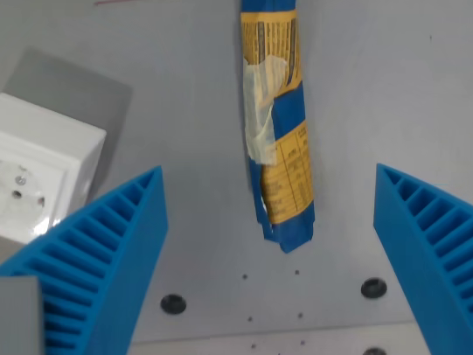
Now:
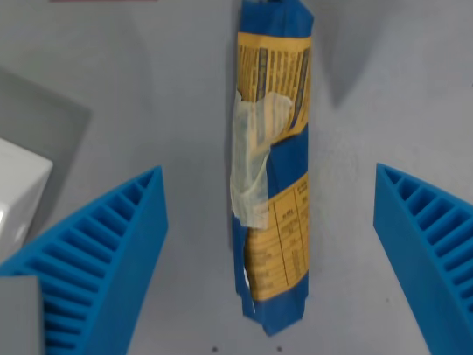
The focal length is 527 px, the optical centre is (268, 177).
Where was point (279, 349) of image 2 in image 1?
[296, 272]
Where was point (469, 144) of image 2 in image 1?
[433, 86]
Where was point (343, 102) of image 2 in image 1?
[328, 61]
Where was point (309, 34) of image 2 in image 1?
[294, 7]
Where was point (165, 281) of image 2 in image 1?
[200, 222]
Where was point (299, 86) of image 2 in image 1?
[291, 49]
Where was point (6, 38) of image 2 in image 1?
[62, 35]
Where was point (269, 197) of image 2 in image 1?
[276, 139]
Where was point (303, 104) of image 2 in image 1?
[296, 63]
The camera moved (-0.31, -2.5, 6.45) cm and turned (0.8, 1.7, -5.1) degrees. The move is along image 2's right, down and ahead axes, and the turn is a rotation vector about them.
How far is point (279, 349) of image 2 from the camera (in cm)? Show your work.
In image 1: (296, 272)
Lens distortion: small
With the camera's turn undone = (296, 272) rotated by (-0.8, -1.7, 5.1) degrees = (272, 281)
Disparity in y = 281 - 349 = -68 px
Pixels from centre = 281 - 177 = 104 px
Depth = (focal length * move down - pixels from centre * move ahead) / disparity = (527 * (-2.5) - 104 * 6.45) / (-68) = (-1317.5 - 670.8) / (-68) = -1988.3 / (-68) = 29.2 cm
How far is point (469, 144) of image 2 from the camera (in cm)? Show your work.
In image 1: (433, 86)
Lens distortion: small
With the camera's turn undone = (433, 86) rotated by (-0.8, -1.7, 5.1) degrees = (423, 108)
Disparity in x = 423 - 469 = -46 px
Pixels from centre = 423 - 268 = 155 px
Depth = (focal length * move right - pixels from centre * move ahead) / disparity = (527 * (-0.31) - 155 * 6.45) / (-46) = (-163.37 - 999.75) / (-46) = -1163.12 / (-46) = 25.3 cm
